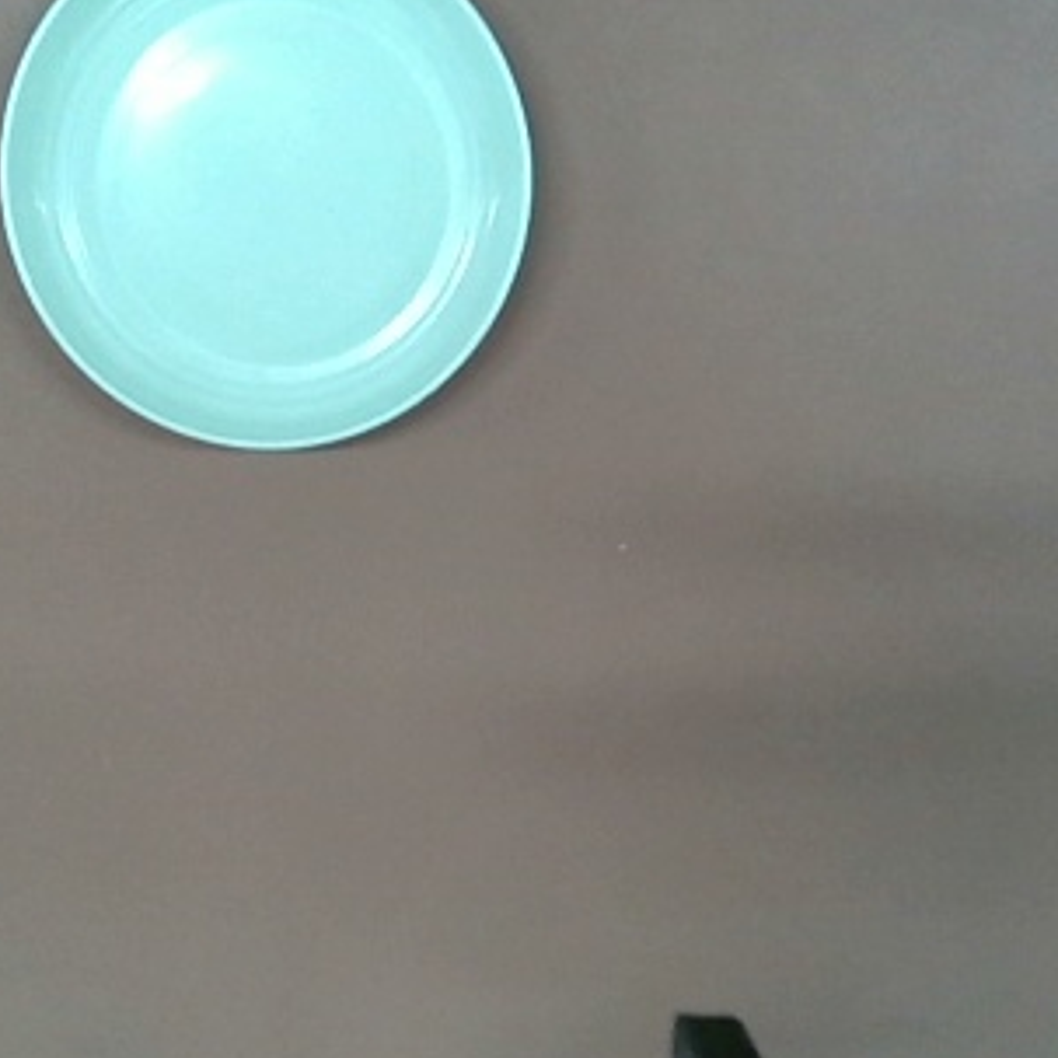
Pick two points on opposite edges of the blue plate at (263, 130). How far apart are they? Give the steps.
True size ~ 19.8 cm
Edge pixels: (1, 174), (529, 174)
Apparent size = 529 - 1 = 528 px
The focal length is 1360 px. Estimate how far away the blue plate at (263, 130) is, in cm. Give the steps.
Distance = focal length * true size / apparent size = 1360 * 19.8 / 528 = 51.0 cm
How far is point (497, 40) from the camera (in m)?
0.517
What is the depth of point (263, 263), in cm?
53.2
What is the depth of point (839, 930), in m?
0.616
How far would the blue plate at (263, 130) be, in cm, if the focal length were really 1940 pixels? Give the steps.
Distance = focal length * true size / apparent size = 1940 * 19.8 / 528 = 72.8 cm
